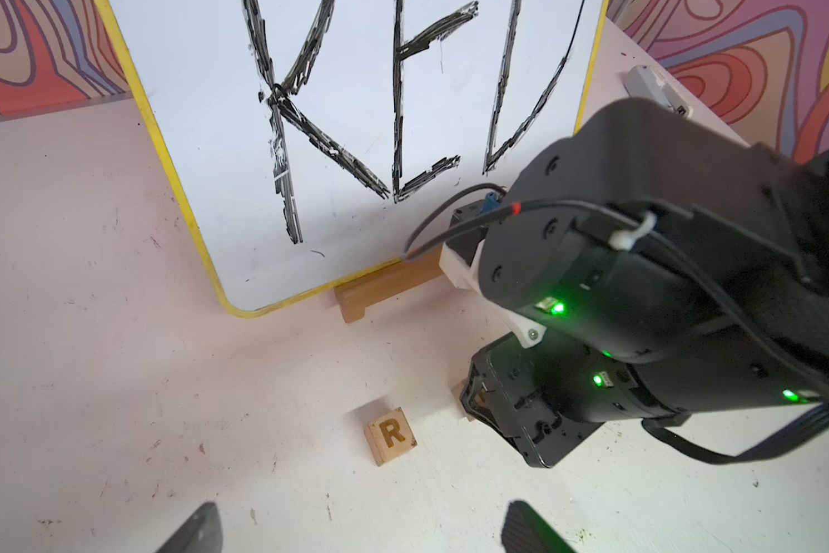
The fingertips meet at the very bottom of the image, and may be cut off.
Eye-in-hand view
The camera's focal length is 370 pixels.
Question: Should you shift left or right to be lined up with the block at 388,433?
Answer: The answer is right.

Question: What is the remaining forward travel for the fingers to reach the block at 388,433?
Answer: About 160mm, forward only.

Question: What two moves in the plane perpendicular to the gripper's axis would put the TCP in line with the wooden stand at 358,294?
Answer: Shift 3mm left and 43mm down.

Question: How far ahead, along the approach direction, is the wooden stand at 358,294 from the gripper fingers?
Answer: 231mm more.

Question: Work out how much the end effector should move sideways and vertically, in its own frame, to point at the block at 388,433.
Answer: Move the gripper 20mm right and 123mm down.

